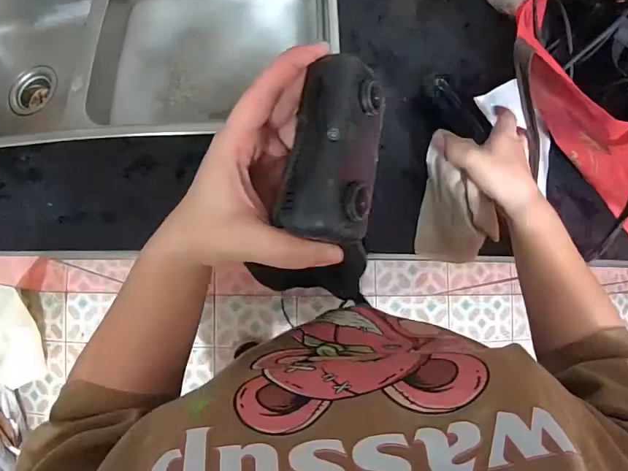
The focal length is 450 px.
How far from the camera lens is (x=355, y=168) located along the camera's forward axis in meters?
0.241

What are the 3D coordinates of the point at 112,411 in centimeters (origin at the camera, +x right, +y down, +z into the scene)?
(-14.3, 12.2, 27.5)

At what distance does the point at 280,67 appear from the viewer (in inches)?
9.45

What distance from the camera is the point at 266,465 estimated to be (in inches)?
7.54

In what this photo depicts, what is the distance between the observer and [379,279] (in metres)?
1.377

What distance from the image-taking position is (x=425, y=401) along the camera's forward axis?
0.211m

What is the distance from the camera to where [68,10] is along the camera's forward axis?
0.725m

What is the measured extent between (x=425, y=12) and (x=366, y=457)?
24.08 inches

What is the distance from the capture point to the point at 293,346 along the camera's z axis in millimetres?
314

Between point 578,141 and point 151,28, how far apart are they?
66.5 centimetres

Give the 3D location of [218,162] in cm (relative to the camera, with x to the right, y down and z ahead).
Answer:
(-5.5, -4.3, 25.7)

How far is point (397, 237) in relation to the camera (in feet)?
1.745

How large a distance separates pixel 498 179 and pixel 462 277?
1.099 meters

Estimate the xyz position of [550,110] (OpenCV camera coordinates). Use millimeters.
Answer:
(306, -167, 511)

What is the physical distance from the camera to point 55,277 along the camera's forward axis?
1.277 m
